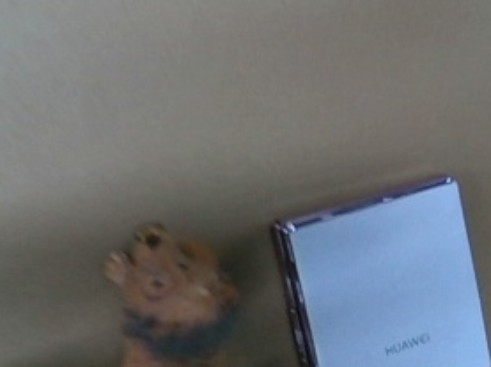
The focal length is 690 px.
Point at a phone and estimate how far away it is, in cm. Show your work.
Pixel: (378, 270)
Opposite edges: (294, 335), (477, 285)
Size in the image = √((477 − 294)² + (335 − 285)²) = 190 px
Physical size ≈ 7.7 cm
Distance from the camera = focal length × physical size ÷ size in the image = 690 × 7.7 ÷ 190 = 28.0 cm
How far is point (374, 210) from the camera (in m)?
0.257
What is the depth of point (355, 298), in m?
0.256
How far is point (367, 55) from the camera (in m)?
0.264
